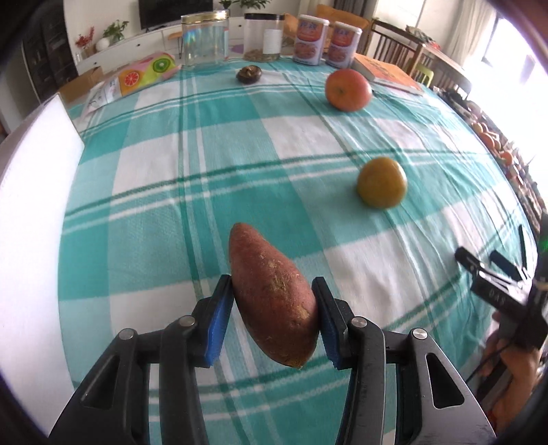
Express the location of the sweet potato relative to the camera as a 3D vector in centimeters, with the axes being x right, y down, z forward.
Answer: [0.1, 3.0, 8.9]
